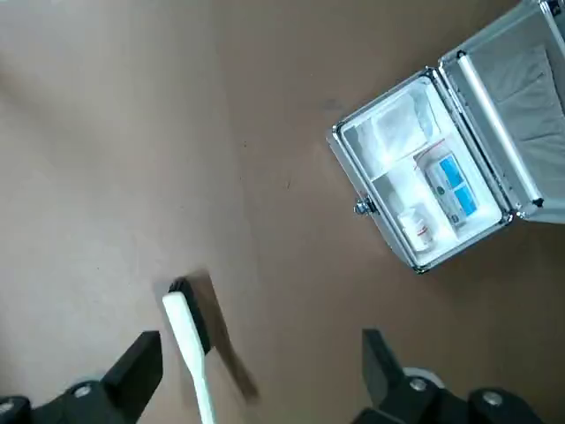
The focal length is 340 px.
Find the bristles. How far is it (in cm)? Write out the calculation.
Position in the image: (199, 321)
Opposite edges: (175, 281), (209, 339)
Size in pixels = √((209 - 175)² + (339 - 281)²) = 67 px
Physical size ≈ 12.8 cm
Depth = focal length × physical size / size in pixels = 340 × 12.8 / 67 = 65.0 cm
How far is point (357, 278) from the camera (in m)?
0.62
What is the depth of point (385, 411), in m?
0.08
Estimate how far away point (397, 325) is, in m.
0.63
